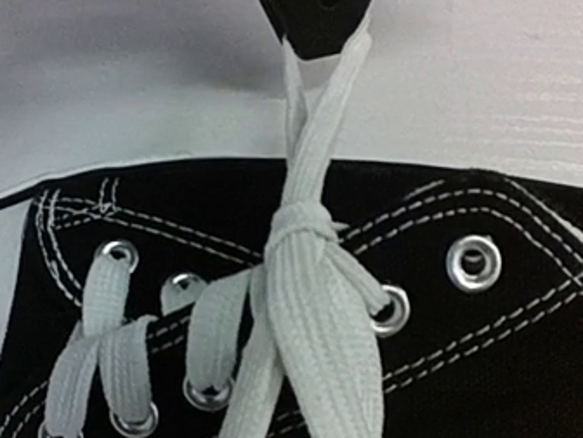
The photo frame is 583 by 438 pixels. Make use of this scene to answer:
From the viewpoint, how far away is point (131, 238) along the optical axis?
0.401 ft

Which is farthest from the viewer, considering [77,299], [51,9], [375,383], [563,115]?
[51,9]

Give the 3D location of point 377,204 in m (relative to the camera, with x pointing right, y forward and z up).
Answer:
(0.017, 0.114, 0.003)

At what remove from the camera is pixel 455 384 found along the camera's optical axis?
0.316 feet

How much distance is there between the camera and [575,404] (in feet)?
0.31

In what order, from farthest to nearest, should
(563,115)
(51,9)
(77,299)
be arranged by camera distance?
1. (51,9)
2. (563,115)
3. (77,299)

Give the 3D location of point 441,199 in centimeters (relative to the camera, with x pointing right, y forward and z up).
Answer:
(2.5, 9.5, 0.3)

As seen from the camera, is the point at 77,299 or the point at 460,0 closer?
the point at 77,299

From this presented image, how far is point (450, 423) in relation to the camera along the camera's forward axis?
0.10m

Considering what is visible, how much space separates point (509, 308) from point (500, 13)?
0.11m

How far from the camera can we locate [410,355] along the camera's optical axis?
3.82 inches

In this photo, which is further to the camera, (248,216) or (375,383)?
(248,216)

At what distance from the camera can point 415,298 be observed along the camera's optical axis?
0.10 meters

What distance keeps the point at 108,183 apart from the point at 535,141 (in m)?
0.11

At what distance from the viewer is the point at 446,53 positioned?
0.16 meters

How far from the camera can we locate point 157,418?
0.10 meters

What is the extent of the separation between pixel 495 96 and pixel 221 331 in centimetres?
10.7

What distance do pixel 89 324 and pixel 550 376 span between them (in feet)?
0.28

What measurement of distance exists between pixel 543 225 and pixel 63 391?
9.1 cm

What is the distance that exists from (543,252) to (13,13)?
0.19 metres

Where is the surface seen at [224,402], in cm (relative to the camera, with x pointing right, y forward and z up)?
(-1.1, 9.7, -3.1)

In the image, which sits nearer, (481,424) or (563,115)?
(481,424)

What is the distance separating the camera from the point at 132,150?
0.549 ft
